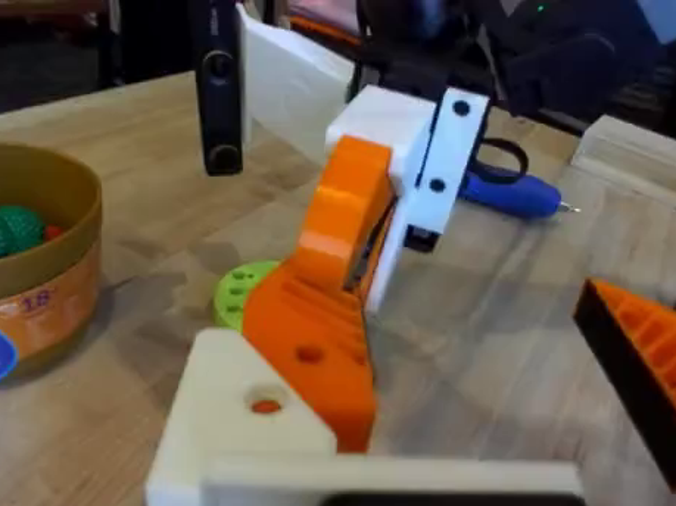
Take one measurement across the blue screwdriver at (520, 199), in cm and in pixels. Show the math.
True size ≈ 4.5 cm
Endpoints: (515, 215), (528, 176)
Size in the image = √((528 − 515)² + (215 − 176)²) = 41 px
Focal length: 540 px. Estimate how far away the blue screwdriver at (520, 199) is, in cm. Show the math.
Distance = focal length × true size ÷ size in the image = 540 × 4.5 ÷ 41 = 59.3 cm
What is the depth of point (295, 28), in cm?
90.4
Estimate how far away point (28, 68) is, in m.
2.640
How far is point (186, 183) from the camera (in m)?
0.555
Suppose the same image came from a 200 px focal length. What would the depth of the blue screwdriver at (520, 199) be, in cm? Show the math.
Distance = focal length × true size ÷ size in the image = 200 × 4.5 ÷ 41 = 22.0 cm
